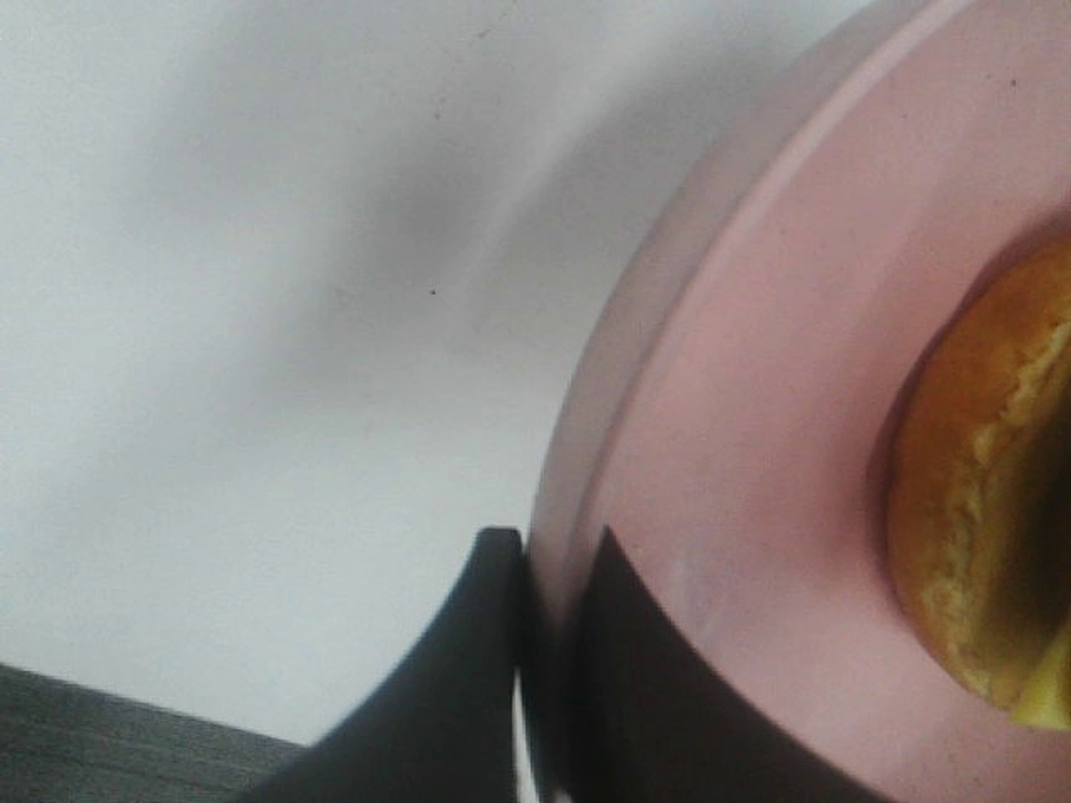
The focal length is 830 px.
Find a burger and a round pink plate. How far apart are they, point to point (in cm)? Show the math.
Burger: pixel (988, 502), depth: about 13.0 cm
Round pink plate: pixel (770, 419), depth: about 12.6 cm
Difference in the image plane: about 3.6 cm
Depth difference = 13.0 - 12.6 = 0.4 cm
Straight-line distance = sqrt(difference in the image plane^2 + depth difference^2) = sqrt(3.6^2 + 0.4^2) = 3.6 cm
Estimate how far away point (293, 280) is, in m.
0.196
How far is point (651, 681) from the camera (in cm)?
7.8
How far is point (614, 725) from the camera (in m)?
0.071
